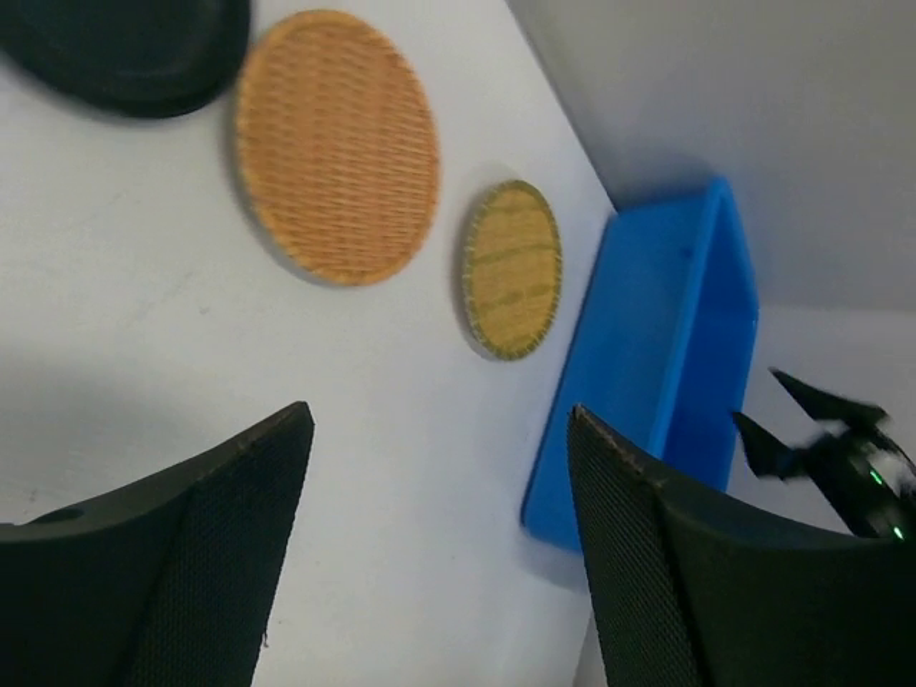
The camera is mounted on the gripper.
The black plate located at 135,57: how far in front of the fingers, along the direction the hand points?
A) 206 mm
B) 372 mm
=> A
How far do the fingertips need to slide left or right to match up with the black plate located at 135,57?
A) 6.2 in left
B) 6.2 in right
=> A
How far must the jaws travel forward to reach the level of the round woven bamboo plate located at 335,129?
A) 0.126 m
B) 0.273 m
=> B
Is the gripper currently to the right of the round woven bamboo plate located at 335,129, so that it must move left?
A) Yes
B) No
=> A
